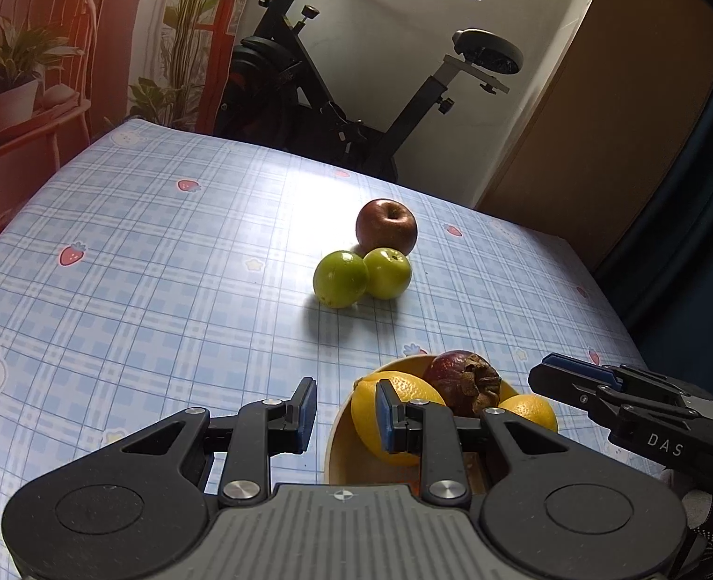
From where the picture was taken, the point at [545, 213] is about 67.0 centimetres away.
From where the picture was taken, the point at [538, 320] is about 40.5 centimetres away.
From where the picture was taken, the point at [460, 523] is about 4.7 centimetres away.
